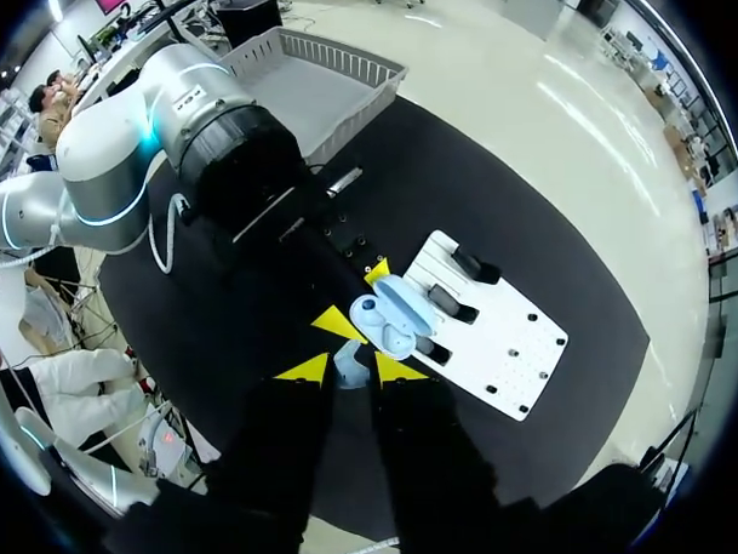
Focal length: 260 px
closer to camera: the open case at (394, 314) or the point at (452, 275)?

The open case at (394, 314)

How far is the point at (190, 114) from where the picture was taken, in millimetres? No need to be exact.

119 millimeters

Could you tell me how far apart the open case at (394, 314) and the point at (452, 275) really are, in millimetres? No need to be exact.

195 millimeters

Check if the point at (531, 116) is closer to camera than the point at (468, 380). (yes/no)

No

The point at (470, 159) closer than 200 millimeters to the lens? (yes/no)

No

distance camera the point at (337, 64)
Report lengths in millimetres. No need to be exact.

362 millimeters

